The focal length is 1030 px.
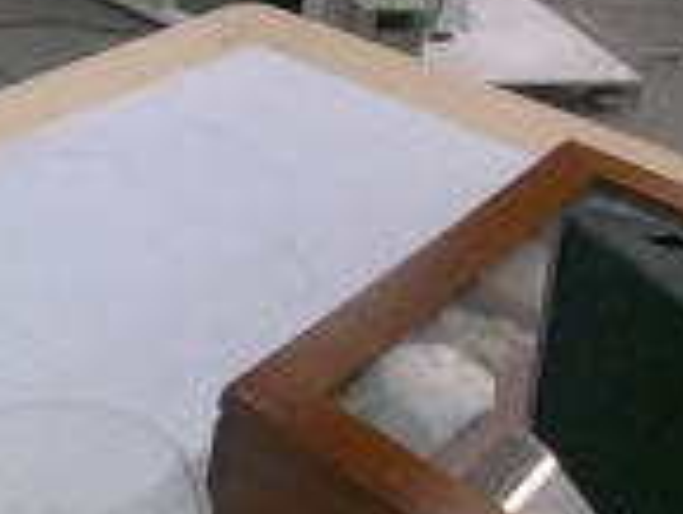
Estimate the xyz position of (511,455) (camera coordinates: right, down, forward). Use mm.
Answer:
(51, 62, 339)

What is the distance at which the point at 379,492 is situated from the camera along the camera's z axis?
30.4 cm

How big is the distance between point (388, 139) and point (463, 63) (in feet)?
5.765

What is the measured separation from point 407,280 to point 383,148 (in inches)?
9.16

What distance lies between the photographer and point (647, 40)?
2.793 metres

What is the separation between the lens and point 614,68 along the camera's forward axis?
2.448m

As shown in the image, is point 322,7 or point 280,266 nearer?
point 280,266

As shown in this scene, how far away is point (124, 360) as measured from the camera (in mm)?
417

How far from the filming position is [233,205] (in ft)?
1.753

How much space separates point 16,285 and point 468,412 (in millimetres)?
211

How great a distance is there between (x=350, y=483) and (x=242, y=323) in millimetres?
157

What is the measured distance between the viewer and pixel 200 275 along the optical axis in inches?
18.73

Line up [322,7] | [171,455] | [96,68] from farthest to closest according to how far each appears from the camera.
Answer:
[322,7], [96,68], [171,455]

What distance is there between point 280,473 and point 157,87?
1.219 ft

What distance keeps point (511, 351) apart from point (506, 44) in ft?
7.068

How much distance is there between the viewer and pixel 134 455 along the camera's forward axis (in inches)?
10.21

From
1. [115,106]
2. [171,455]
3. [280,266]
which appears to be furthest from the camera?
[115,106]

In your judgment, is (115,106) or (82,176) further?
(115,106)

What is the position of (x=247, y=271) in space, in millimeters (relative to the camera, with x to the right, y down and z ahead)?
(-46, 7, 488)

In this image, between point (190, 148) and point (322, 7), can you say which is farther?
point (322, 7)

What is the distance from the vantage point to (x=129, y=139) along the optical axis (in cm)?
57.3

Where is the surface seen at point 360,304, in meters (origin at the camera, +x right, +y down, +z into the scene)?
(0.005, 0.017, 0.376)

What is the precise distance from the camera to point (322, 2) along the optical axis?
8.133 ft
